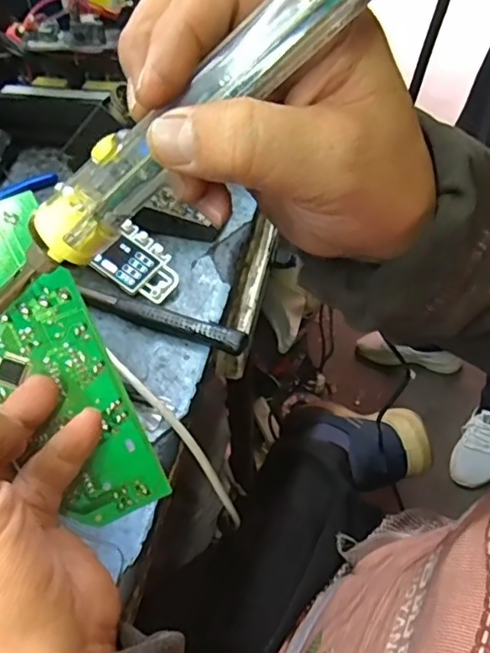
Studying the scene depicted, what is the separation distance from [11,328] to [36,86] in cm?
59.6

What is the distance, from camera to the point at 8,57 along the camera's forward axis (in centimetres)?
79.8

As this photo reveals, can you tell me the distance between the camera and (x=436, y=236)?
0.728 ft

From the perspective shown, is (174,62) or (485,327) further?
(485,327)

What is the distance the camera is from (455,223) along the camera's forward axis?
0.22m

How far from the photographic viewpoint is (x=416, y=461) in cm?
69.7

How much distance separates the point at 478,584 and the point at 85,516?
18.3 cm

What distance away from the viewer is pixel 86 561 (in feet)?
0.78

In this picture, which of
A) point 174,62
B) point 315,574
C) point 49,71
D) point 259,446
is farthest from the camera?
point 259,446

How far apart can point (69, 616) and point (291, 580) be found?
0.44 m

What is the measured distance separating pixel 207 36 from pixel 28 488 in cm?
19.4

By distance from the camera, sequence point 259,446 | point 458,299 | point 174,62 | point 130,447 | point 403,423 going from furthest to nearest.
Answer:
point 259,446
point 403,423
point 130,447
point 458,299
point 174,62

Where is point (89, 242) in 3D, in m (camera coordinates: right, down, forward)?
(-0.056, -0.031, 0.219)

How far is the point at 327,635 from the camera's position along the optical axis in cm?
37.6

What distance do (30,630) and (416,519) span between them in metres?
0.60

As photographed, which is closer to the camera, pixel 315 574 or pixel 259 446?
pixel 315 574

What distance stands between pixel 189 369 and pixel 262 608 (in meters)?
0.26

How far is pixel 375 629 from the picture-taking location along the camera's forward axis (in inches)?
13.21

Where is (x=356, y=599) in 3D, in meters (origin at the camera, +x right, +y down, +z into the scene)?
(0.074, 0.179, 0.378)

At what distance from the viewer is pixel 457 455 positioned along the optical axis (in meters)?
1.31

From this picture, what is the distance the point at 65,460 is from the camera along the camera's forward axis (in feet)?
0.85

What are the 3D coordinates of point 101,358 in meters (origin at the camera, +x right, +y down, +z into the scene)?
(-0.066, 0.015, 0.281)
